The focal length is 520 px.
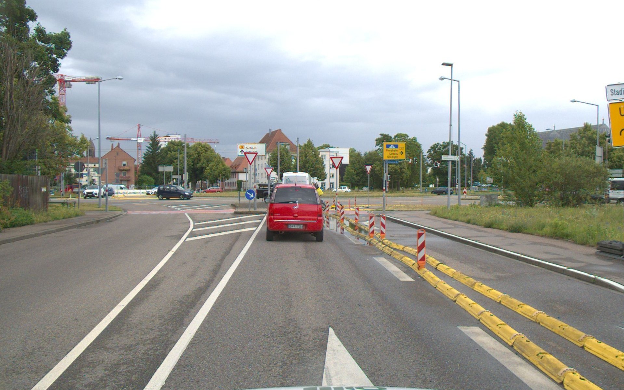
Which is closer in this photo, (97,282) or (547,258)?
(97,282)

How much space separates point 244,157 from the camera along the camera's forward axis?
2948 cm

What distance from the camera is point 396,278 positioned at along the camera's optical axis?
29.4 feet

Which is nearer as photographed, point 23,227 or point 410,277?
point 410,277

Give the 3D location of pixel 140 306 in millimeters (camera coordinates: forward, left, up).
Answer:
(6693, 2254, -1392)

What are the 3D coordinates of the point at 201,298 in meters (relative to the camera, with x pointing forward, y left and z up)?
(7.21, 1.59, -1.39)

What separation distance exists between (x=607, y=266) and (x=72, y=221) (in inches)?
881

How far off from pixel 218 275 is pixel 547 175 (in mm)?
28144

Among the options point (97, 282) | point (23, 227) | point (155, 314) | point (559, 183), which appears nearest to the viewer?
point (155, 314)

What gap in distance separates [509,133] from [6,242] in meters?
29.1

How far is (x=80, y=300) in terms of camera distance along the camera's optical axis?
7.22 metres

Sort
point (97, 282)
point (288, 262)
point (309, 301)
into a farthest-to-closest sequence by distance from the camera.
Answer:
point (288, 262) → point (97, 282) → point (309, 301)

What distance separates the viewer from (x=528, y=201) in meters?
33.3

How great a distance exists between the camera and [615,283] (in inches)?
333

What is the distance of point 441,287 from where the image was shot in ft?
26.8

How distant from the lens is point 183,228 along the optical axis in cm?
2026

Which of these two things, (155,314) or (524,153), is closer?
(155,314)

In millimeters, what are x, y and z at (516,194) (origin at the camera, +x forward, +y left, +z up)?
(33472, -12740, -142)

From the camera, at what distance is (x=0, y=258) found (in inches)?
471

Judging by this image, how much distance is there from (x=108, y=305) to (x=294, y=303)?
245cm

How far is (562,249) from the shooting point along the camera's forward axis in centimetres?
1234

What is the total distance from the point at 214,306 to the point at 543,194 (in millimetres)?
30547

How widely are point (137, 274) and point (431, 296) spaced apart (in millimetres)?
5125
